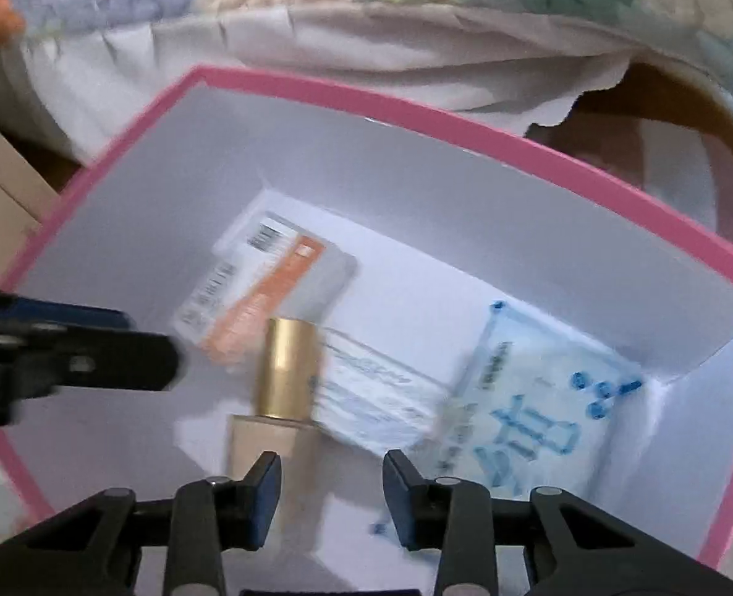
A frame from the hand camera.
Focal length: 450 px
Q: I need to know: is the spot at column 646, row 103 over 7 cm from the camera?
A) No
B) Yes
A: B
Q: Does the spot at column 283, row 377 appear closer to the camera than the spot at column 259, row 142 in this picture?
A) Yes
B) No
A: A
Q: From the camera's viewpoint, is the spot at column 315, row 153 closer in than the spot at column 453, row 132?
A) Yes
B) No
A: B
Q: Please identify which of the spot at column 479, row 368 and the spot at column 193, row 26 is nearest the camera.
A) the spot at column 193, row 26
B) the spot at column 479, row 368
A: B
